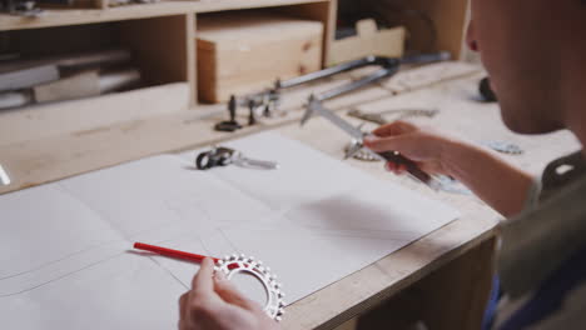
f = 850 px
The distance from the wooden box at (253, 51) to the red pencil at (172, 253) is 62.8 cm.
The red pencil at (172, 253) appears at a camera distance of 107.1 cm.
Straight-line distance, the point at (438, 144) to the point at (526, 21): 32.6 cm.
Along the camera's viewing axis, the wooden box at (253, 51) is 160.3 cm out.
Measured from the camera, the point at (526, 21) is 96.6 cm away.
